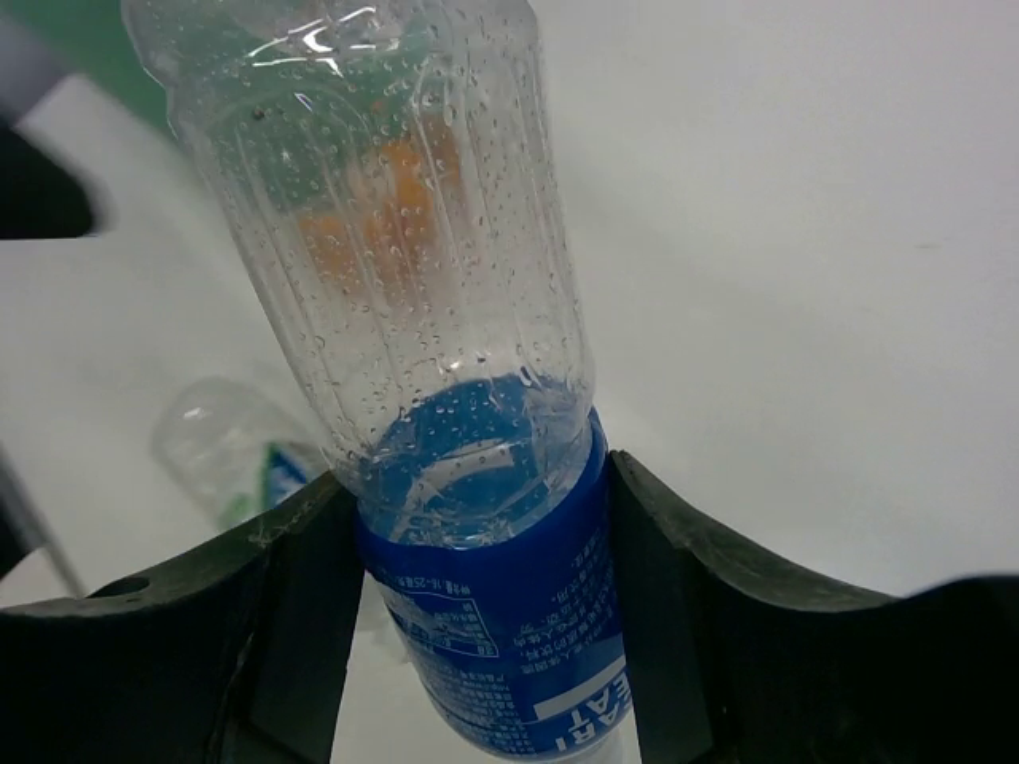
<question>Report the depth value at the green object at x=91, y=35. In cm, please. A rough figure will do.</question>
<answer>30 centimeters</answer>
